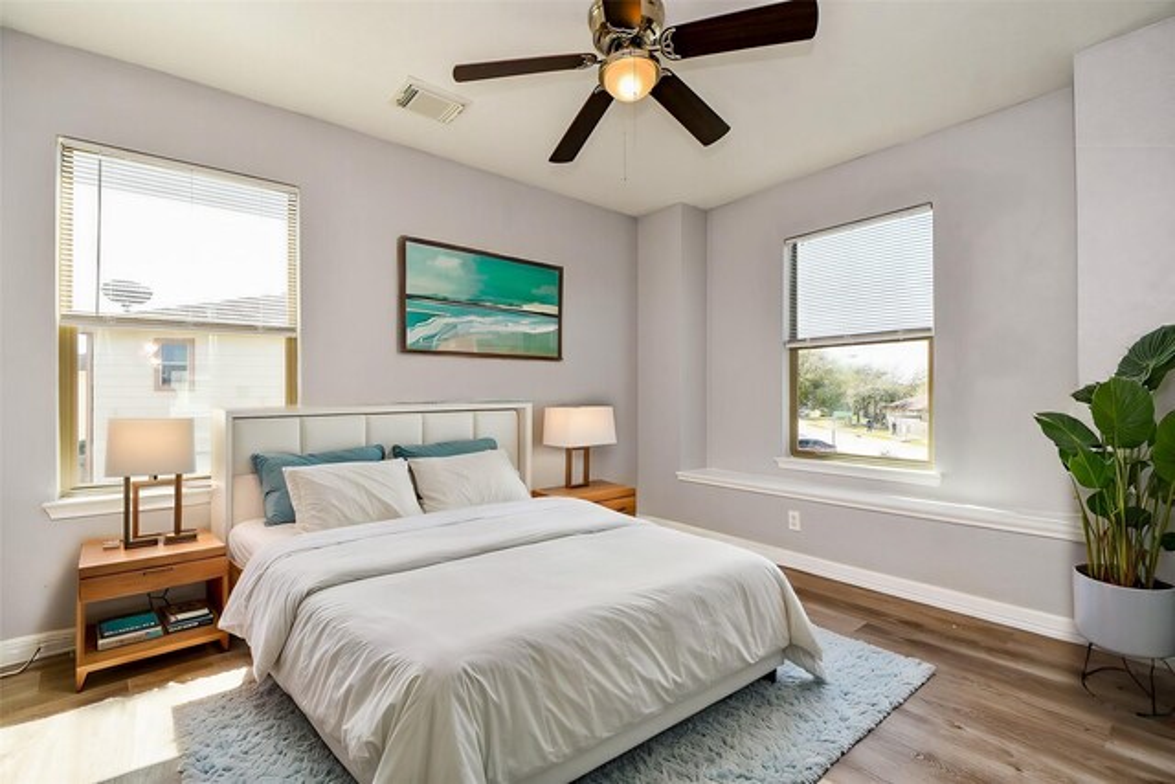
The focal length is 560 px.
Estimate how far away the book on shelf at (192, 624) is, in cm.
259.6
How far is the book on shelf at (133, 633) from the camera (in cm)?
246.3
